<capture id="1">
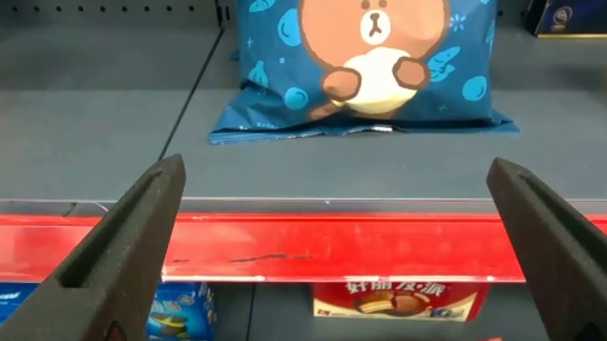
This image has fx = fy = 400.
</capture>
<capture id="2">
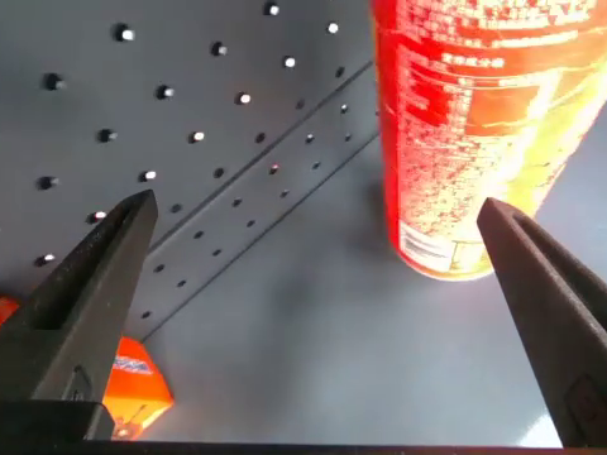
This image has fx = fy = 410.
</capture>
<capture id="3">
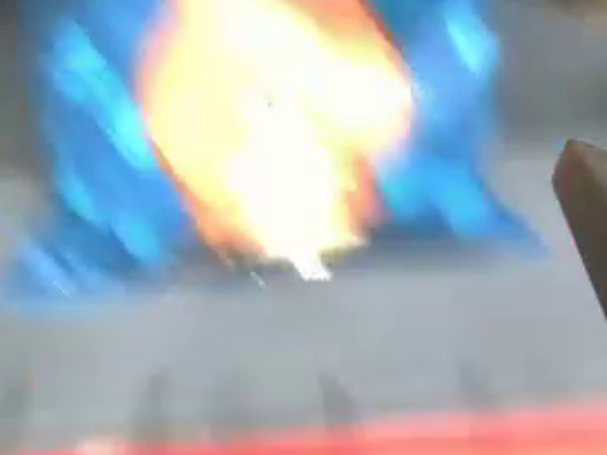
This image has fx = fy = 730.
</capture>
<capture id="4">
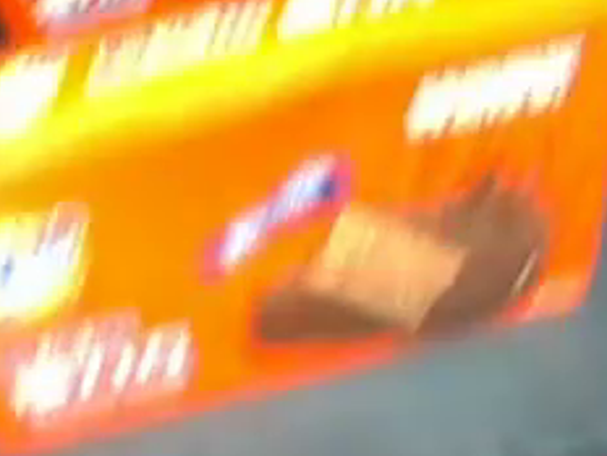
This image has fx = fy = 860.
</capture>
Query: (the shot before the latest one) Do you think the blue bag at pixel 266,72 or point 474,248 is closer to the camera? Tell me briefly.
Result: Closer: the blue bag at pixel 266,72
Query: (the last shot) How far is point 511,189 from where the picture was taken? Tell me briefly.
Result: Roughly 21.2 centimetres.
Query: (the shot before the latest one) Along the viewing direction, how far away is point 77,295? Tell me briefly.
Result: Depth: 28.5 centimetres.
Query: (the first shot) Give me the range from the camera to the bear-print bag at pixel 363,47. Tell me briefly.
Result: It's about 26.4 centimetres away.
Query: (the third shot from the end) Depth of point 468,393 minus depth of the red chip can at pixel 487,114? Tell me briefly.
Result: Roughly 7.2 centimetres farther from the camera.
